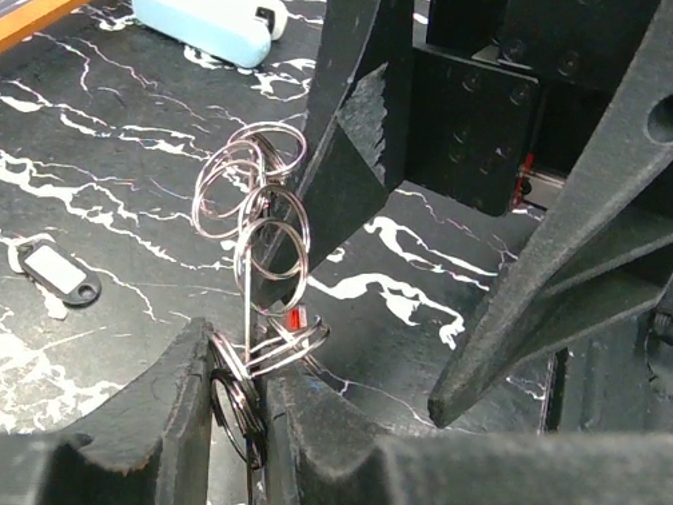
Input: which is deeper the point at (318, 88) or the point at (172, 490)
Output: the point at (318, 88)
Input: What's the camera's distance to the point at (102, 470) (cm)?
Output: 3.9 cm
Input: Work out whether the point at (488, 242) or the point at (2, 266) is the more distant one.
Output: the point at (488, 242)
